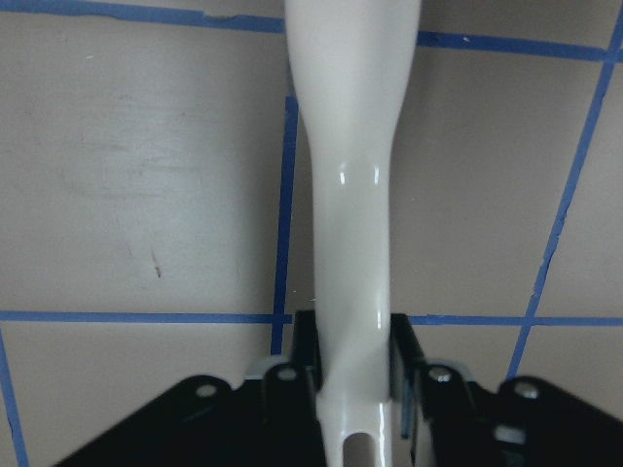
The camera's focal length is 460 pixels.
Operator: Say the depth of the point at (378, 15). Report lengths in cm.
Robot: Around 12.9 centimetres.
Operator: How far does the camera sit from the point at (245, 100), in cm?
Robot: Around 33.2 centimetres.
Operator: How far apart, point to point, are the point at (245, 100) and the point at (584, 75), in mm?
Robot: Around 260 millimetres.
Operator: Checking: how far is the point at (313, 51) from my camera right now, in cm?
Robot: Around 13.5 centimetres.
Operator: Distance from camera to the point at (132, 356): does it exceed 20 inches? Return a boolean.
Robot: False
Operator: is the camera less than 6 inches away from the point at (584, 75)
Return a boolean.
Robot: False
